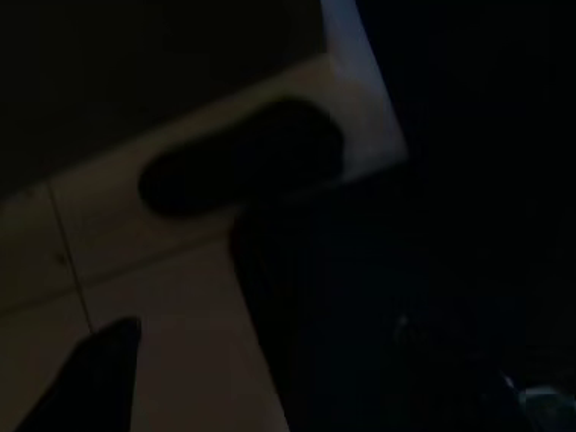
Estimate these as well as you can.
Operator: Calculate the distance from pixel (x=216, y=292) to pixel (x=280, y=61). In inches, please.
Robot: 9.7 in
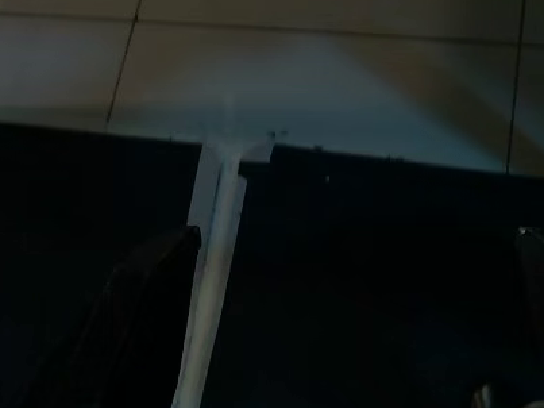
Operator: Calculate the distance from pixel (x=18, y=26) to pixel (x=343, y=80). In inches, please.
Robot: 21.2 in
